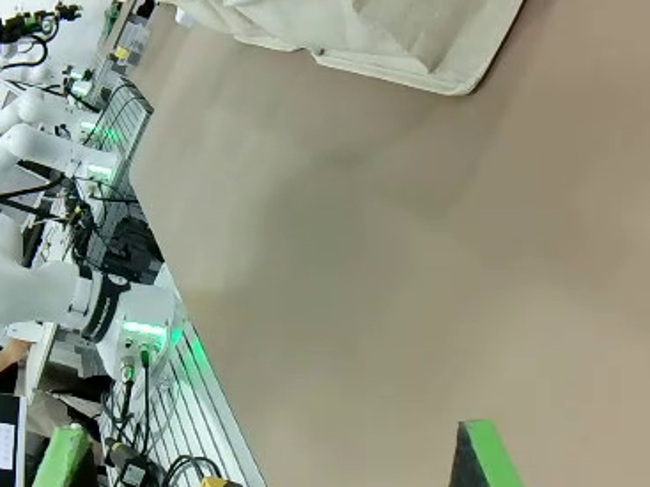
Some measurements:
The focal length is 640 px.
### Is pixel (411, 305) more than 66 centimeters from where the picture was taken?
nope

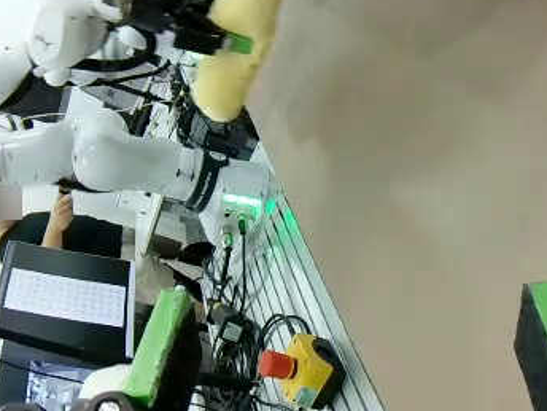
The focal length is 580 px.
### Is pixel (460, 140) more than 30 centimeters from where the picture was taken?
yep

